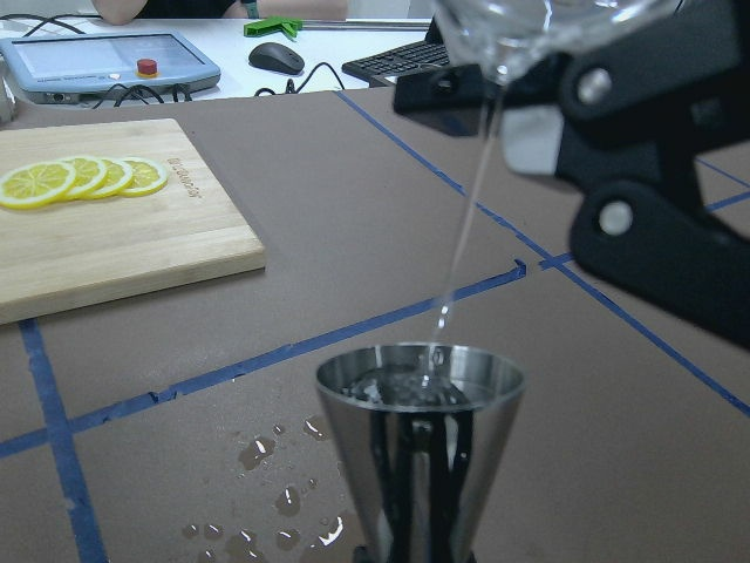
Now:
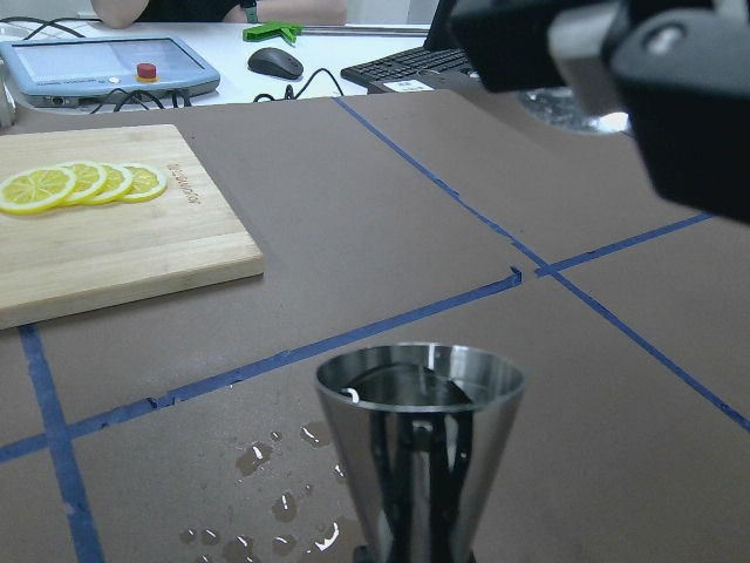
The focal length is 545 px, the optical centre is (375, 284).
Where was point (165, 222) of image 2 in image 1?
[166, 216]
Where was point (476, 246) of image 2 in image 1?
[479, 239]
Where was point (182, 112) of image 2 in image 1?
[182, 106]
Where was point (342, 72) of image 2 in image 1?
[343, 66]
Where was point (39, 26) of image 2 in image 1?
[39, 23]
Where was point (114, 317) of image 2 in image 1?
[115, 311]
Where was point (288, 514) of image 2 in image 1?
[292, 508]
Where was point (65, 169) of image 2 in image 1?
[64, 164]
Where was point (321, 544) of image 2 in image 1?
[325, 539]
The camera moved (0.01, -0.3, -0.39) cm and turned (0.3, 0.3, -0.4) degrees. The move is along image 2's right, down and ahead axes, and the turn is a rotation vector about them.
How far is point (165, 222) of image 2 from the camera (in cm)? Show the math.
Same point in image 1: (166, 216)
Lens distortion: small
Corrected for the turn = (166, 216) rotated by (-0.3, -0.3, 0.4) degrees = (163, 217)
Parallax in y = 217 - 222 = -5 px, too small to triangulate
Depth: about 42.1 cm
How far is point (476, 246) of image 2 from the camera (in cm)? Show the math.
Same point in image 1: (479, 239)
Lens distortion: small
Corrected for the turn = (479, 239) rotated by (-0.3, -0.3, 0.4) degrees = (476, 243)
Parallax in y = 243 - 246 = -3 px, too small to triangulate
Depth: about 50.3 cm
